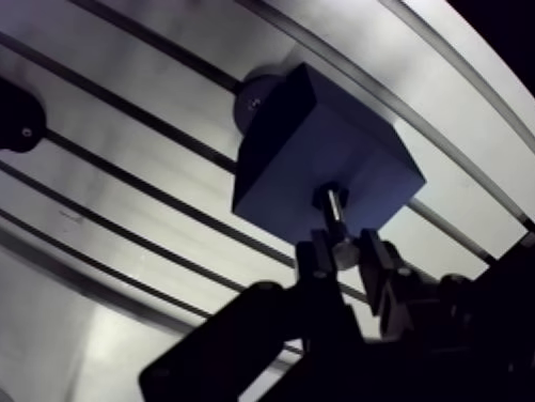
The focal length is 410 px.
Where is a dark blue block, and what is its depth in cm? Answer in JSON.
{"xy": [319, 141], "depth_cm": 19.0}
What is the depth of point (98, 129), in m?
0.260
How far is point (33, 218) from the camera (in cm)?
30.3
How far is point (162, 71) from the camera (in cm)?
23.8
